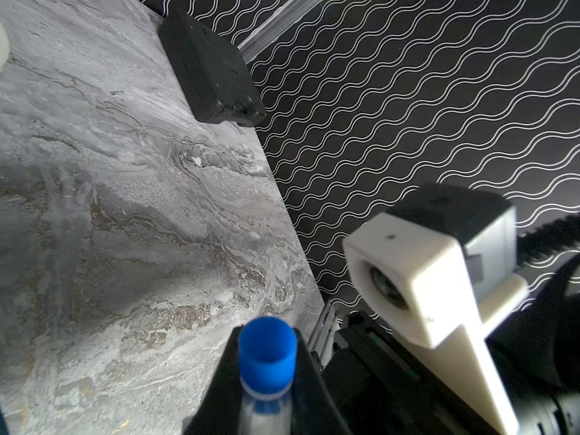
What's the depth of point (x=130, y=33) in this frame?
About 36 centimetres

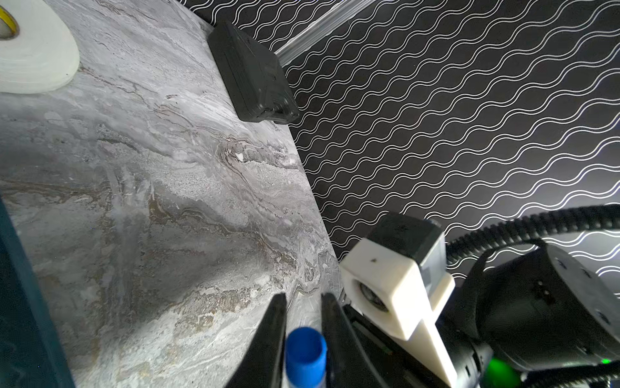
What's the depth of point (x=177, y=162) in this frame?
About 30 centimetres

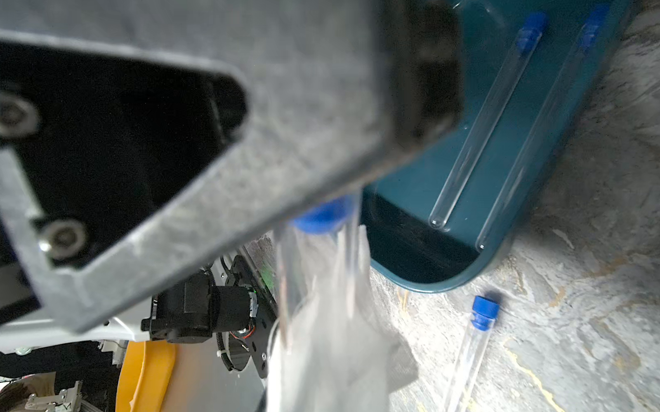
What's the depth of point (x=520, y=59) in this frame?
About 22 centimetres

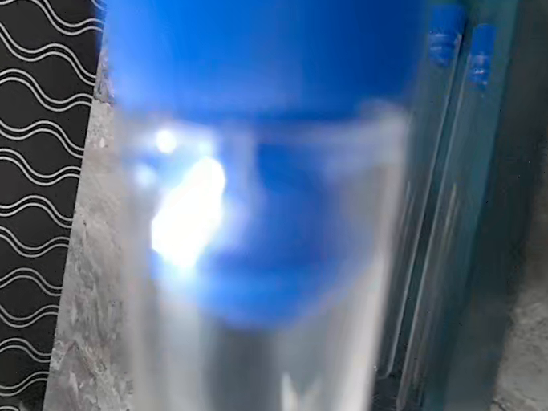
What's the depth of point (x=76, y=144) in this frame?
About 66 centimetres

